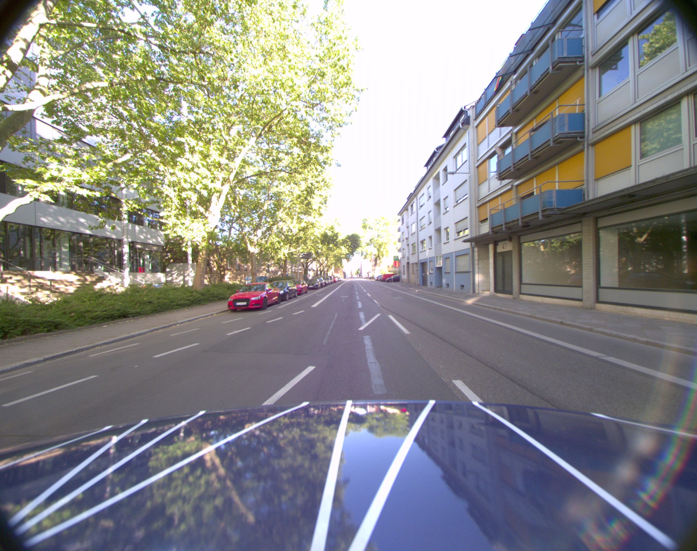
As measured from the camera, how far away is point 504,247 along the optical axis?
14225mm

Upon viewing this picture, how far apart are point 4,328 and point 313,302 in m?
11.8

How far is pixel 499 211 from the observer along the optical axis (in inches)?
505

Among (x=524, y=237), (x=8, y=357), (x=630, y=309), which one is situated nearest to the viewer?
(x=8, y=357)

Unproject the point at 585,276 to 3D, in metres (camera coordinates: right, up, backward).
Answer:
(8.77, 0.08, -9.13)

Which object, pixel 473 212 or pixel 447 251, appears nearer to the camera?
pixel 473 212

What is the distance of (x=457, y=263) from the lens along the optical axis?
20.6 metres

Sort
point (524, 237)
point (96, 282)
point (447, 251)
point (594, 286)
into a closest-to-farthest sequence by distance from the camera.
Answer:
point (594, 286) → point (524, 237) → point (96, 282) → point (447, 251)

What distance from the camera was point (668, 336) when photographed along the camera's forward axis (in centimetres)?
582

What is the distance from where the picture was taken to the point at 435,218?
1023 inches

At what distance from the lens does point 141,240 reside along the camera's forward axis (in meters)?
24.9

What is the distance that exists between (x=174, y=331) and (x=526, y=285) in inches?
629

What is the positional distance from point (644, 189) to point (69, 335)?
1682cm

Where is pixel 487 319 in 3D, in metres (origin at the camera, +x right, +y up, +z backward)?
(5.10, -1.53, -9.08)

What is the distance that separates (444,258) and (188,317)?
20806mm

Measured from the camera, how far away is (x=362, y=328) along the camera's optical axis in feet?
25.6

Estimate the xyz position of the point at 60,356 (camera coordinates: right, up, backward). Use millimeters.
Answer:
(-6821, -1846, -5778)

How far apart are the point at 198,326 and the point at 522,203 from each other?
1411cm

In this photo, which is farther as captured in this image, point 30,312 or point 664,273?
point 664,273

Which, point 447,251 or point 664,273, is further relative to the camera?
point 447,251

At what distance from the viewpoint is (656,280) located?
12716 millimetres

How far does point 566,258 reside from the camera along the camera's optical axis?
41.9 feet

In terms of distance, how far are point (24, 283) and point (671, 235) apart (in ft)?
108
